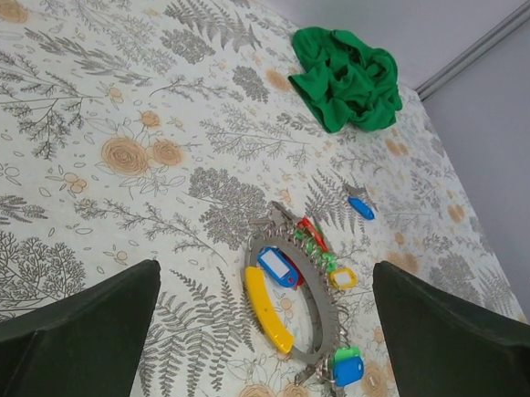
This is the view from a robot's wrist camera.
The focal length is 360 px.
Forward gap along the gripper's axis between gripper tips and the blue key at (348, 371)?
2.4 cm

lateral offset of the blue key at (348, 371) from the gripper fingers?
Right: 7.5 cm

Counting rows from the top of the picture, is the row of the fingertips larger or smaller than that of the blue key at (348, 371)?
Smaller

